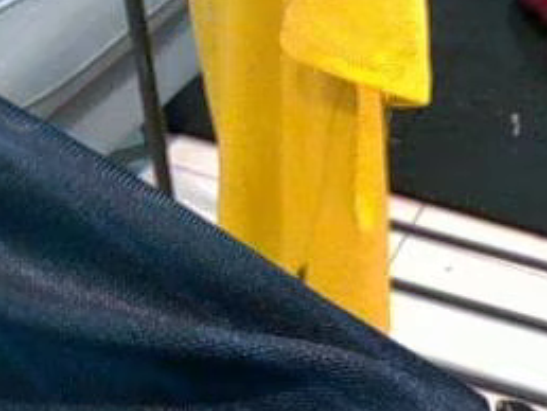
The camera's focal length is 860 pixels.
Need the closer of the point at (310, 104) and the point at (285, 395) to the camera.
the point at (285, 395)

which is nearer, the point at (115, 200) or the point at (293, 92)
the point at (115, 200)

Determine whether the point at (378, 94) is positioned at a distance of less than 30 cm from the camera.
no

